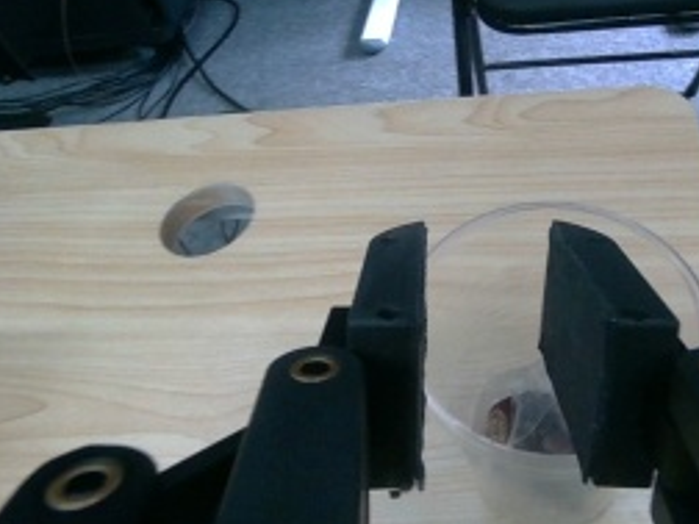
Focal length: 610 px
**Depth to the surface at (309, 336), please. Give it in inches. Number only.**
10.2

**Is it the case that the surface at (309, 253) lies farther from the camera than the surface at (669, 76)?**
nope

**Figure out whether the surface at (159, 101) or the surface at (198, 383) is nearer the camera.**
surface at (198, 383)

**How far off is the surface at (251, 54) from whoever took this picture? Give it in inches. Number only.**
62.5

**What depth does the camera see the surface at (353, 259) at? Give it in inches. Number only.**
11.1

